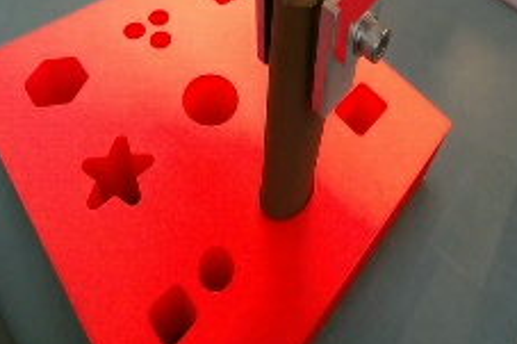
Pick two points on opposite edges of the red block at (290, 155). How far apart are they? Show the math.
Actual size ≈ 23.7 cm
Endpoints: (57, 268), (418, 94)
Size in pixels = √((418 − 57)² + (268 − 94)²) = 401 px
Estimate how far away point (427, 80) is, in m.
0.344
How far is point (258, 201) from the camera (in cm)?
19.9
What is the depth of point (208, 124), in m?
0.257
